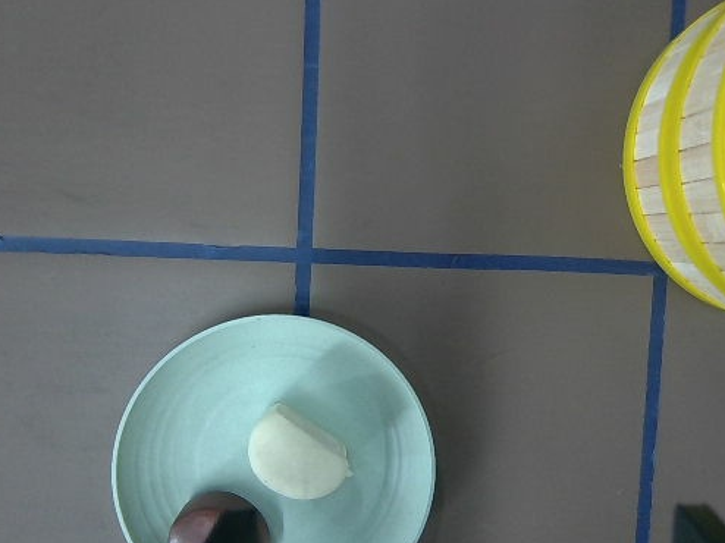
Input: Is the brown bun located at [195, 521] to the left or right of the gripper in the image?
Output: left
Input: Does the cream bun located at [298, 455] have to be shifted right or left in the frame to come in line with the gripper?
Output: right
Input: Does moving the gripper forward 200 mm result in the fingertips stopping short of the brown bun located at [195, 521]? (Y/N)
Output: Y
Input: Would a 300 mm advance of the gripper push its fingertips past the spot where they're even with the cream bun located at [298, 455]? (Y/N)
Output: Y
